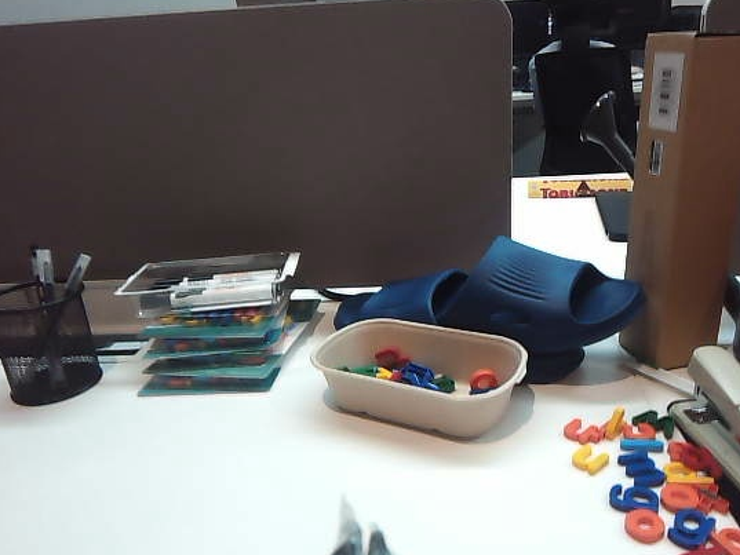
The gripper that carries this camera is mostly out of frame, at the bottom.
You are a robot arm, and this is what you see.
| the stapler at (731, 417) sideways correction (millimetres; use signs: + is right) | 225 |
| remaining stroke from the gripper tips to the stapler at (731, 417) (millimetres) | 282 |
